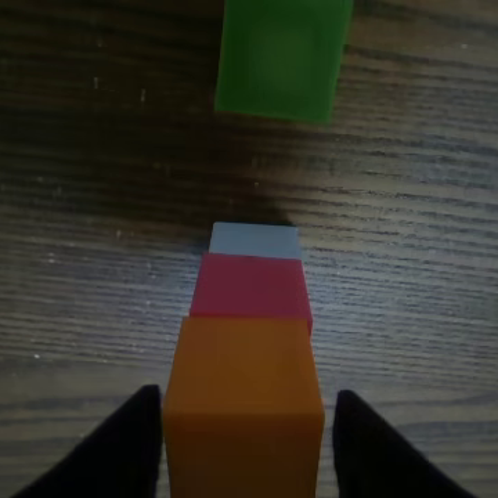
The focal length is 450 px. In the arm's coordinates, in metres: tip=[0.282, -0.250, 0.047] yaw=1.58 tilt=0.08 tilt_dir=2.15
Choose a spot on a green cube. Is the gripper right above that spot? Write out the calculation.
Green cube: pixel (281, 56)
Spot straight below the gripper: (243, 415)
Gap right in the picture ≈ 0.010 m
Gap up in the picture ≈ 0.071 m
Picture right, in the arm's axes = (cos(yaw), sin(yaw)) = (cos(1.58), sin(1.58)) = (-0.009, 1.000)
Picture up, in the arm's axes = (-sin(yaw), cos(yaw)) = (-1.000, -0.009)
Move = gap right × picture right + gap up × picture up = 0.010 × (-0.009, 1.000) + 0.071 × (-1.000, -0.009) = (-0.071, 0.009) m
Target = tip + move = (0.282, -0.250) + (-0.071, 0.009) = (0.211, -0.241) m
Distance to move = √((-0.071)² + 0.009²) = 0.072 m
Lined up (within 0.02 m)? 0.072 ≥ 0.02, so no
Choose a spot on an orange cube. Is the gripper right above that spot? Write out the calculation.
Orange cube: pixel (244, 429)
Spot straight below the gripper: (243, 415)
Gap right in the picture ≈ 0.000 m
Gap up in the picture ≈ 0.014 m, after correcting for the viewing angle (in raw pixels, the point is below the landing spot)
Picture right, in the arm's axes = (cos(yaw), sin(yaw)) = (cos(1.58), sin(1.58)) = (-0.009, 1.000)
Picture up, in the arm's axes = (-sin(yaw), cos(yaw)) = (-1.000, -0.009)
Move = gap right × picture right + gap up × picture up = 0.000 × (-0.009, 1.000) + 0.014 × (-1.000, -0.009) = (-0.014, 0.000) m
Target = tip + move = (0.282, -0.250) + (-0.014, 0.000) = (0.268, -0.250) m
Distance to move = √((-0.014)² + 0.000²) = 0.014 m
Lined up (within 0.02 m)? 0.014 < 0.02, so yes
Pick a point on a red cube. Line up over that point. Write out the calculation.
Red cube: pixel (252, 289)
Spot straight below the gripper: (243, 415)
Gap right in the picture ≈ 0.003 m
Gap up in the picture ≈ 0.021 m
Picture right, in the arm's axes = (cos(yaw), sin(yaw)) = (cos(1.58), sin(1.58)) = (-0.009, 1.000)
Picture up, in the arm's axes = (-sin(yaw), cos(yaw)) = (-1.000, -0.009)
Move = gap right × picture right + gap up × picture up = 0.003 × (-0.009, 1.000) + 0.021 × (-1.000, -0.009) = (-0.021, 0.003) m
Target = tip + move = (0.282, -0.250) + (-0.021, 0.003) = (0.261, -0.247) m
Distance to move = √((-0.021)² + 0.003²) = 0.021 m
Lined up already (within 0.02 m)? 0.021 ≥ 0.02, so no
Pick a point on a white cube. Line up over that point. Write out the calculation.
White cube: pixel (255, 241)
Spot straight below the gripper: (243, 415)
Gap right in the picture ≈ 0.004 m
Gap up in the picture ≈ 0.022 m
Picture right, in the arm's axes = (cos(yaw), sin(yaw)) = (cos(1.58), sin(1.58)) = (-0.009, 1.000)
Picture up, in the arm's axes = (-sin(yaw), cos(yaw)) = (-1.000, -0.009)
Move = gap right × picture right + gap up × picture up = 0.004 × (-0.009, 1.000) + 0.022 × (-1.000, -0.009) = (-0.022, 0.004) m
Target = tip + move = (0.282, -0.250) + (-0.022, 0.004) = (0.260, -0.246) m
Distance to move = √((-0.022)² + 0.004²) = 0.022 m
Lined up already (within 0.02 m)? 0.022 ≥ 0.02, so no
